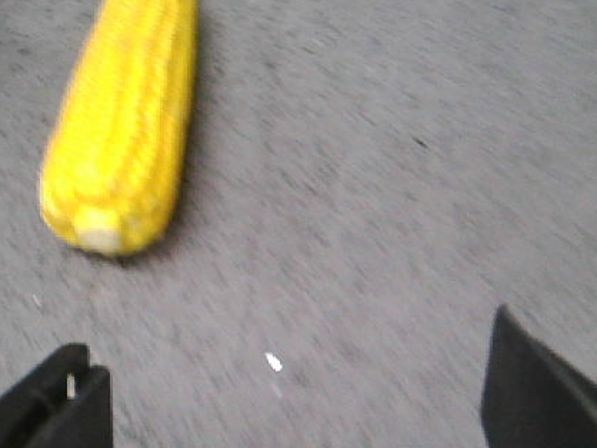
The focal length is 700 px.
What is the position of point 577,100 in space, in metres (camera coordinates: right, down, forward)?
(0.147, -0.065, 0.375)

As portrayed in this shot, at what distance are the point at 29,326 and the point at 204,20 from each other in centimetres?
19.0

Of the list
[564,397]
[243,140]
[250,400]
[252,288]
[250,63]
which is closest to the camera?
[564,397]

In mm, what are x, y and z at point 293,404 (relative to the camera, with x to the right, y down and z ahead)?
(-2, 66, 261)

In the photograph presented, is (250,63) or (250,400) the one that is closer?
(250,400)

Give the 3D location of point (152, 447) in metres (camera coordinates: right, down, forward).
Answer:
(-0.050, 0.077, 0.245)

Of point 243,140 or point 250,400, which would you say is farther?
point 243,140

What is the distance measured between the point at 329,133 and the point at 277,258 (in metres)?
0.077

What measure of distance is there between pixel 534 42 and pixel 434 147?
0.109 m

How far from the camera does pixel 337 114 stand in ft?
1.134

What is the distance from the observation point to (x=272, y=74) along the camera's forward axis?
356 mm

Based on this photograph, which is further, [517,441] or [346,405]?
[346,405]

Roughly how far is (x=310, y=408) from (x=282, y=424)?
0.012m

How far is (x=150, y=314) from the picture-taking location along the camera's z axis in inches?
10.72

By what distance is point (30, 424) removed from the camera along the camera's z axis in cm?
8.8

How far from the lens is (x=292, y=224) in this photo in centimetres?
30.5

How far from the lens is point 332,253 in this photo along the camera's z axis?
0.982 feet

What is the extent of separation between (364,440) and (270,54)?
201 mm

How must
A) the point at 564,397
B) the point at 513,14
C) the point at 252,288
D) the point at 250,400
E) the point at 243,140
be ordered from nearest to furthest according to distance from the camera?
the point at 564,397 < the point at 250,400 < the point at 252,288 < the point at 243,140 < the point at 513,14

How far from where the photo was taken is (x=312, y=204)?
313mm

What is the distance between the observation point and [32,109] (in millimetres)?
322

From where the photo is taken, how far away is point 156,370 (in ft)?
0.854

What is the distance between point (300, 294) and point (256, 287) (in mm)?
18
